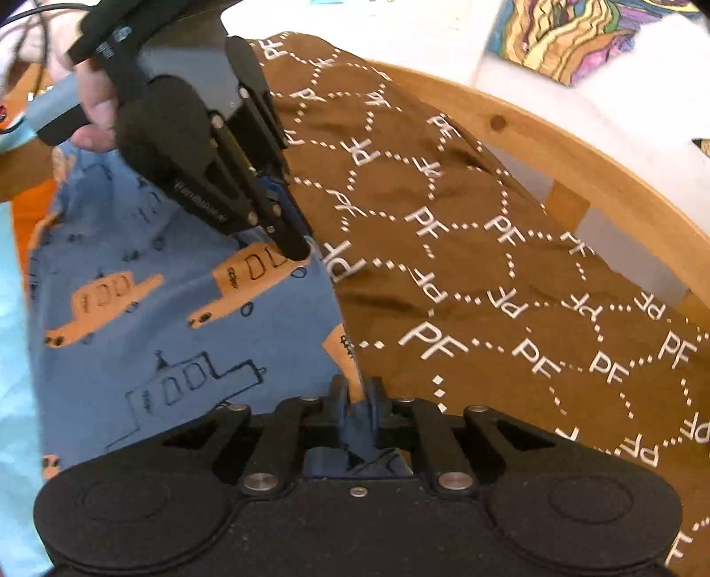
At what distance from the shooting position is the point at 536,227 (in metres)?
0.272

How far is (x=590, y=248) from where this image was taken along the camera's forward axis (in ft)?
0.853

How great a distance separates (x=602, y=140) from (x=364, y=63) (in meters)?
0.309

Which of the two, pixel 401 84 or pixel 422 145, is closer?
pixel 422 145

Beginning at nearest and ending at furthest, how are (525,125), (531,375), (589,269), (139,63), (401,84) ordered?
(139,63) < (531,375) < (589,269) < (525,125) < (401,84)

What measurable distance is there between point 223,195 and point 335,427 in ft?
0.347

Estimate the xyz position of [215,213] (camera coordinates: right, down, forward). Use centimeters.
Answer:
(-6.4, -4.1, 13.3)

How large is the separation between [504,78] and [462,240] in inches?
10.87

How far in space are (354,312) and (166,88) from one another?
160mm

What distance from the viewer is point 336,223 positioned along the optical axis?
0.237 m

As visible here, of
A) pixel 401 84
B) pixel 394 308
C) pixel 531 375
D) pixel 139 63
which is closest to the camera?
pixel 139 63

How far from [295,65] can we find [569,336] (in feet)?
1.327

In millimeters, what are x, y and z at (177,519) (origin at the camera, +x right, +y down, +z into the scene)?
(-29, 35, 39)

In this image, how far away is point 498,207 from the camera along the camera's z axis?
28.1 centimetres

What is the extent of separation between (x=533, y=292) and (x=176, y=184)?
0.856ft

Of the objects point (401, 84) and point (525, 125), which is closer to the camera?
point (525, 125)

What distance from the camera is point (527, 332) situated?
0.211 m

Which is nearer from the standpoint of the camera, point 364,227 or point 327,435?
point 327,435

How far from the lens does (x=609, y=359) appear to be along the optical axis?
197 millimetres

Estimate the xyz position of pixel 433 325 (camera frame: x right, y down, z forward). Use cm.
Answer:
(4.5, 1.2, 19.7)

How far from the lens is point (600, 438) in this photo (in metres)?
0.138

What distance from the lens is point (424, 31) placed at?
376 millimetres

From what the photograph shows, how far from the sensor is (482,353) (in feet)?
0.580
